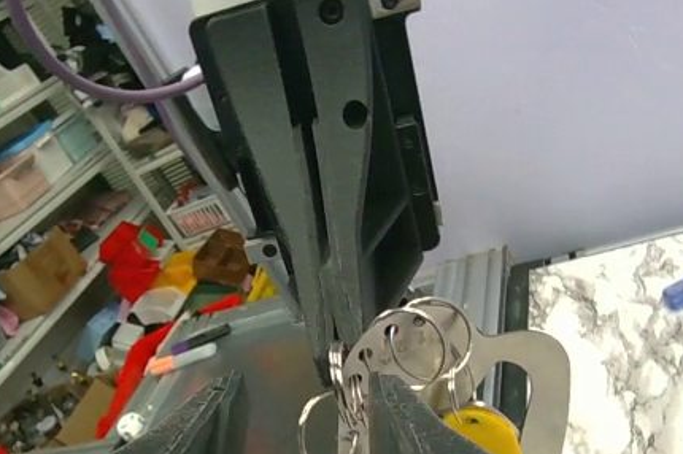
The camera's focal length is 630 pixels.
### Could you estimate how far the yellow key located at column 480, row 424 is from the fingertips of the gripper? (in centimetres)
approximately 5.3 centimeters

